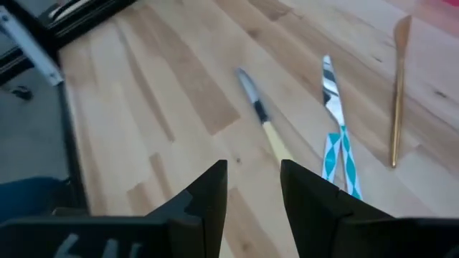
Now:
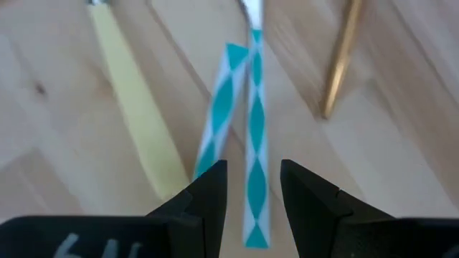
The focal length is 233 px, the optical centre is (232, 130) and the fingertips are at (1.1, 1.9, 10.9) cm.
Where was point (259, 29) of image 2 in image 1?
[343, 125]
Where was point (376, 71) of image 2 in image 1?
[423, 140]
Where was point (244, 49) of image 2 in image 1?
[338, 135]
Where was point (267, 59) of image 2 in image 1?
[351, 139]
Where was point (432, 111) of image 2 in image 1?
out of view
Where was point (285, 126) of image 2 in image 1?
[369, 173]
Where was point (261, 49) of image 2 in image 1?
[347, 134]
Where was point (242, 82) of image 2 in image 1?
[339, 150]
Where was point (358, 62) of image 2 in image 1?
[410, 138]
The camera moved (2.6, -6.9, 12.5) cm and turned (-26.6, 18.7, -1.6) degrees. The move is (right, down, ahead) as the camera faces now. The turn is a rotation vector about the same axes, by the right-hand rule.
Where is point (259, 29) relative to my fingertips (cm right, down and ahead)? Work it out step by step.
Same point in image 1: (343, 125)
Lens distortion: small, but the point shifts too little to triangulate reliably
Estimated depth ≈ 13.2 cm
Right of the camera = (x - centre x) * depth / focal length = (259 - 232) * 13.2 / 233 = 1.5 cm
Down from the camera = (y - centre y) * depth / focal length = (29 - 130) * 13.2 / 233 = -5.7 cm
From the fingertips = (right, down, depth) - fingertips = (1.5, -5.7, 13.2) - (1.1, 1.9, 10.9) = (0.4, -7.6, 2.3) cm
Between the fingers? no
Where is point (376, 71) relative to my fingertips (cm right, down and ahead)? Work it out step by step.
Same point in image 1: (423, 140)
Lens distortion: small
With the camera's turn undone = (423, 140) rotated by (26.6, -18.7, 1.6) degrees = (330, 38)
Disparity in x = 330 - 376 = -46 px
Pixels from centre = 330 - 232 = 98 px
Depth = (focal length * move right - pixels from centre * move ahead) / disparity = (233 * 2.6 - 98 * 12.5) / (-46) = (605.8 - 1225) / (-46) = -619.2 / (-46) = 13.5 cm
Right of the camera = (x - centre x) * depth / focal length = (376 - 232) * 13.5 / 233 = 8.3 cm
Down from the camera = (y - centre y) * depth / focal length = (71 - 130) * 13.5 / 233 = -3.4 cm
From the fingertips = (right, down, depth) - fingertips = (8.3, -3.4, 13.5) - (1.1, 1.9, 10.9) = (7.2, -5.3, 2.6) cm
Between the fingers? no
